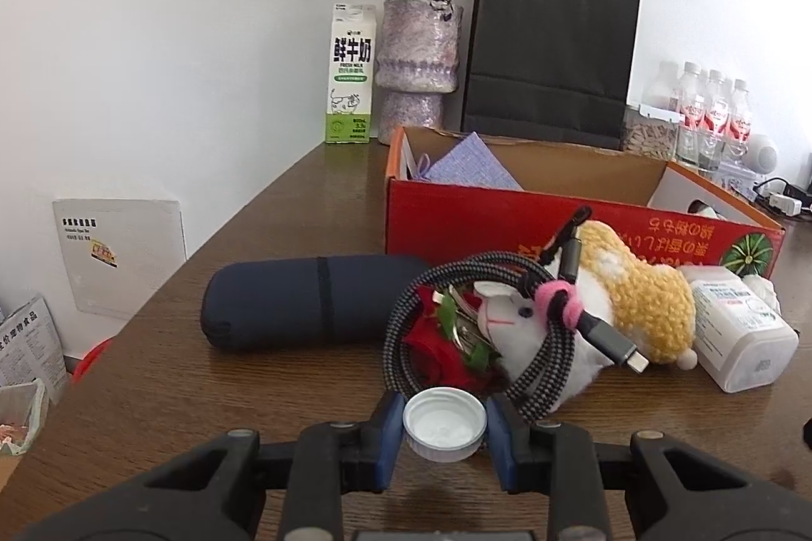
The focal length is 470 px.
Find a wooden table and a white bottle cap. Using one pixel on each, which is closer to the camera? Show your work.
Wooden table: at (201, 382), depth ≈ 21.1 cm
White bottle cap: at (445, 435), depth ≈ 12.9 cm
Comparison: 12.9 < 21.1
Answer: white bottle cap
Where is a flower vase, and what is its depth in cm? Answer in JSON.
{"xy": [418, 52], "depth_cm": 64.1}
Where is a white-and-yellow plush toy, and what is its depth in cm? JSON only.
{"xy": [638, 296], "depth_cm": 23.8}
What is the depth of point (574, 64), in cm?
65.5
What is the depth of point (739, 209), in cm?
38.4
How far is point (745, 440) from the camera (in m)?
0.206
